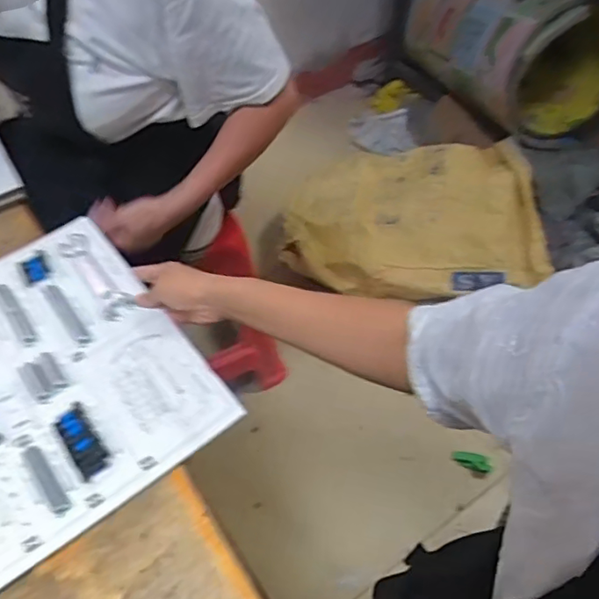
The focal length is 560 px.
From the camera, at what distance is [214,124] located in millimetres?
765

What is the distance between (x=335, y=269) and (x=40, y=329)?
101.1 cm

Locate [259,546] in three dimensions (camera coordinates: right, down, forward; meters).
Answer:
(-0.084, 0.521, 1.177)

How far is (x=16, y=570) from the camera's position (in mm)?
476

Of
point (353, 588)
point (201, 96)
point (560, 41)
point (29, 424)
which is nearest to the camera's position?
point (29, 424)

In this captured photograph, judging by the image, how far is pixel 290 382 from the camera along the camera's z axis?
138.6cm

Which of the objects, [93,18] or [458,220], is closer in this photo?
[93,18]

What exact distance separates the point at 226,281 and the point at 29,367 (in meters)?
0.23

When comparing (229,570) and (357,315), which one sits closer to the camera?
(229,570)

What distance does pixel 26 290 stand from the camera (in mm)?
664

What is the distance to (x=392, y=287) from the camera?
5.055 ft

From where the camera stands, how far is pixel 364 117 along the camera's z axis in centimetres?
217.1

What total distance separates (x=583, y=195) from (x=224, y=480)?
135.8cm

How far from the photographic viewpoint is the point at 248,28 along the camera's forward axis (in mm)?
693

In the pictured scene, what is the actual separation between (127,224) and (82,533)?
41.5 centimetres

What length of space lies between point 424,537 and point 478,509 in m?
0.13

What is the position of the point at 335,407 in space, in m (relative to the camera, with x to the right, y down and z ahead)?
(0.086, 0.263, 1.354)

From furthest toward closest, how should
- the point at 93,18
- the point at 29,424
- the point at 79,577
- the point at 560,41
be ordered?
the point at 560,41 → the point at 93,18 → the point at 29,424 → the point at 79,577

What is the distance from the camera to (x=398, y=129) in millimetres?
1951

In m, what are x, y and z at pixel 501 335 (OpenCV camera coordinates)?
(0.132, 0.024, 0.363)

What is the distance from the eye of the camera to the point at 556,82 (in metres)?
1.71

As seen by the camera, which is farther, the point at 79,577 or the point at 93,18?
the point at 93,18

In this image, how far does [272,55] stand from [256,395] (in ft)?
2.81
